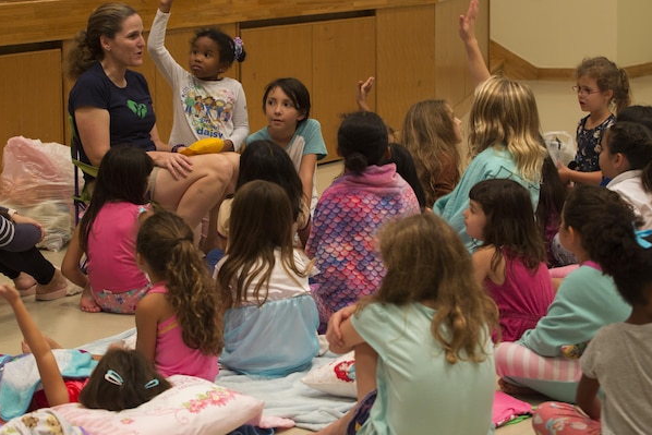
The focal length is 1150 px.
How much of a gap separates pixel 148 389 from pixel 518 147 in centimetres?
162

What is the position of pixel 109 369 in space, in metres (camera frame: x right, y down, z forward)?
(-0.53, 0.37, 2.82)

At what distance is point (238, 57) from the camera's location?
16.0ft

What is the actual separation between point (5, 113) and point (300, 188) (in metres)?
1.83

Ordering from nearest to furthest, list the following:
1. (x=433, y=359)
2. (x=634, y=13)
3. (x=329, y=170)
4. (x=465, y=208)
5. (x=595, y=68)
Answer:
1. (x=433, y=359)
2. (x=465, y=208)
3. (x=595, y=68)
4. (x=329, y=170)
5. (x=634, y=13)

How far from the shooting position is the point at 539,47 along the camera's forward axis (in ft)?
31.3

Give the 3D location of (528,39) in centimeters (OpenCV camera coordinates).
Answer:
(169, -148, 958)

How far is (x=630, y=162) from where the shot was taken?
150 inches

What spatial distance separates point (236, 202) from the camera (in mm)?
3264

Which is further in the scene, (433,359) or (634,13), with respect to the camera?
(634,13)

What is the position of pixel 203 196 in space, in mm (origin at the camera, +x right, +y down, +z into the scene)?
(-467, -79, 4363)

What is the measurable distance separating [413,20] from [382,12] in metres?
0.24

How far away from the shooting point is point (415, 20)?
681 centimetres

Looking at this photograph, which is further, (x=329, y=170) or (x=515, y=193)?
(x=329, y=170)

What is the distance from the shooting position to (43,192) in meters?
4.98

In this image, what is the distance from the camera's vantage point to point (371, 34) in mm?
6650

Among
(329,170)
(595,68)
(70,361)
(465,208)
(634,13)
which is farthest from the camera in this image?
(634,13)

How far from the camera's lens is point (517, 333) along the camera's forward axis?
3.37 m

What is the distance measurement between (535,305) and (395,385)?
912 mm

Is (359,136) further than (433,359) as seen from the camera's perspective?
Yes

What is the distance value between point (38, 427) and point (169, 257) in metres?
0.62

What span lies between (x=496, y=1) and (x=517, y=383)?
22.8 feet

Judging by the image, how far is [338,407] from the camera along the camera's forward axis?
3148 millimetres
